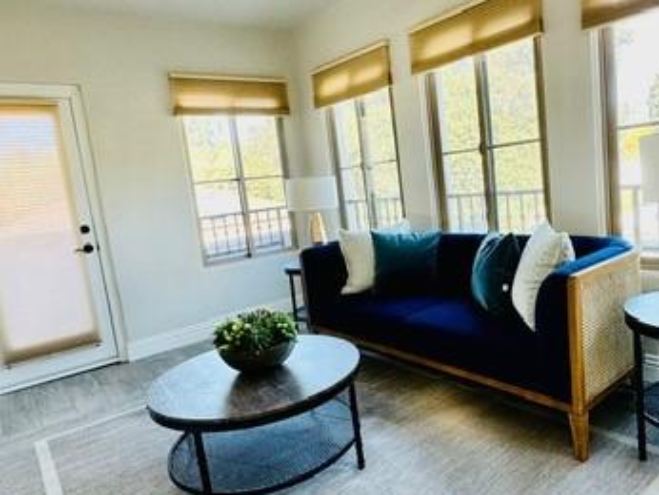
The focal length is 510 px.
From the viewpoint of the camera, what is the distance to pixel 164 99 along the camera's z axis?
4.32m

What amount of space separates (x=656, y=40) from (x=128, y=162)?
12.1 feet

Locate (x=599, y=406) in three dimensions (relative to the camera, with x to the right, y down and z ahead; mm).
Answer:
(1360, 798, 2384)

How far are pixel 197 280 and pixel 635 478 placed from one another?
11.8 feet

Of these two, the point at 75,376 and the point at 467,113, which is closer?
the point at 467,113

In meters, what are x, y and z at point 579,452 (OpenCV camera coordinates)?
(1.04, 0.84, 1.97)

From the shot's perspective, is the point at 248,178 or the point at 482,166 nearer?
the point at 482,166

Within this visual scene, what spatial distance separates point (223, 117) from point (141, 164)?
814 millimetres

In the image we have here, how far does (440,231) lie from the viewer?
3.64 meters

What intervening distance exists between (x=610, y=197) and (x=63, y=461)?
312cm

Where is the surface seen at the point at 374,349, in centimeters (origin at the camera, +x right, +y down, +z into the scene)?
(30, 63, 313)

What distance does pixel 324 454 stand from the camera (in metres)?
2.32

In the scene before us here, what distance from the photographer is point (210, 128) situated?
179 inches

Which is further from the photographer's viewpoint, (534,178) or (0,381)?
(0,381)

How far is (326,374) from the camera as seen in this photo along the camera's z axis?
2.16 meters

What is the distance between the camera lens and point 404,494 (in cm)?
199

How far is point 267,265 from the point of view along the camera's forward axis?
4.88 meters

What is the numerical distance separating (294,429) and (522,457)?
1.13 m

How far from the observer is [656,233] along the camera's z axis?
2.47 metres

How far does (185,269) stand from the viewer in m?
4.48

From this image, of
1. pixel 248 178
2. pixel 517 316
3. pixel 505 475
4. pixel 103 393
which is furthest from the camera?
pixel 248 178

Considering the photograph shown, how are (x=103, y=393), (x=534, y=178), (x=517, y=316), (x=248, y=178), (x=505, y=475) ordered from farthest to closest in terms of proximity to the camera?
(x=248, y=178)
(x=103, y=393)
(x=534, y=178)
(x=517, y=316)
(x=505, y=475)

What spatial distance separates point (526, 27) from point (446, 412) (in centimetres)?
219
